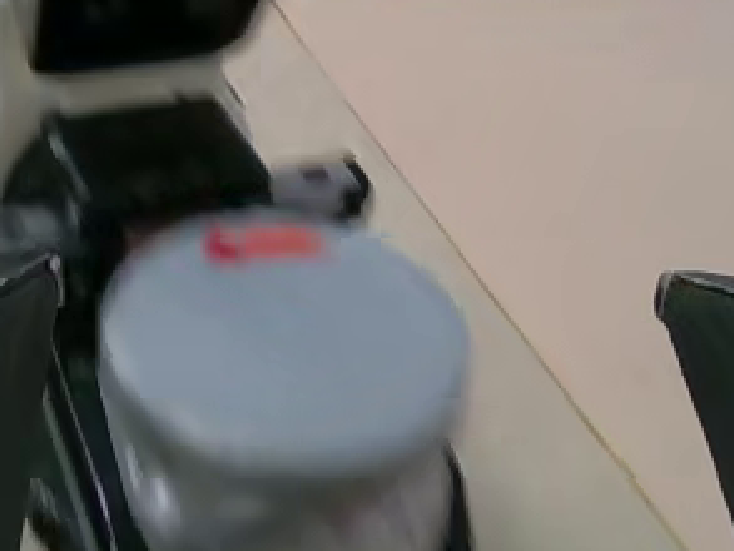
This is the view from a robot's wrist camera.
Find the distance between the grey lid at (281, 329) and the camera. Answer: 12.4 centimeters
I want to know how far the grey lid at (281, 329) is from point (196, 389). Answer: 1.6 centimeters
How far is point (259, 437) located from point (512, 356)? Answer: 32.3 centimeters
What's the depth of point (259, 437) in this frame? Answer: 10.8 centimeters
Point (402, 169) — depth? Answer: 51.7 centimeters
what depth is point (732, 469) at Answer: 9.5 centimeters
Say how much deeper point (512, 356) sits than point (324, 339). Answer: 29.9 centimeters
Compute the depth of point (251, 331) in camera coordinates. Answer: 12.3 centimeters
